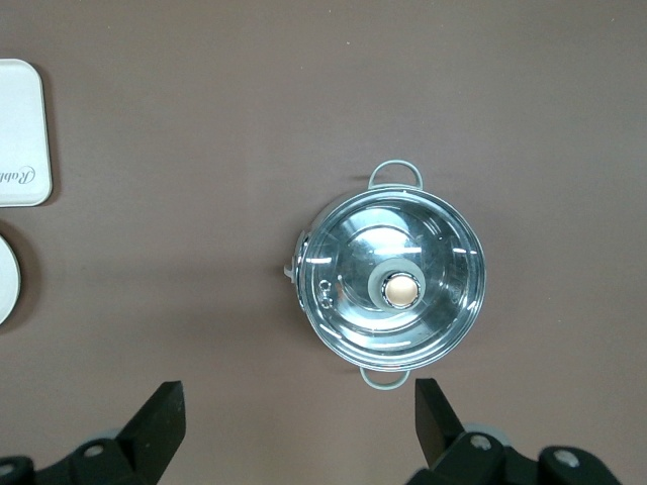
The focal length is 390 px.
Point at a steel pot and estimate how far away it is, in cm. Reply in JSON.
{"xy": [394, 288], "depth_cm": 44.9}
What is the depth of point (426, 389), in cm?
13.9
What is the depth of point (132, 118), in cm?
60.2
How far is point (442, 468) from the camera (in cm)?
9.2
